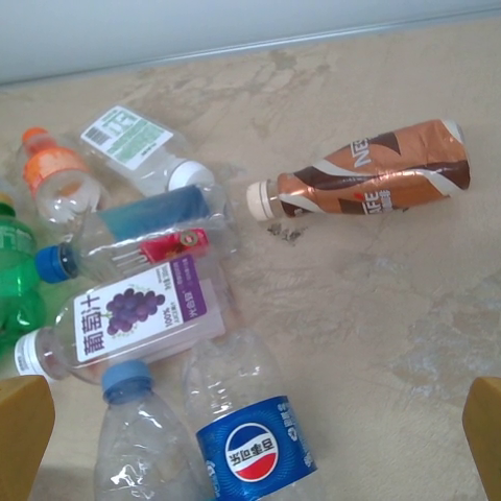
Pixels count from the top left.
**Question:** To set a cup down as far from the brown-labelled bottle at column 413, row 166 as possible, which side of the image should it go on, right or left?
**Answer:** left

**Question:** Would a person facing the camera need to reach to their left to get the brown-labelled bottle at column 413, row 166?
**Answer:** yes

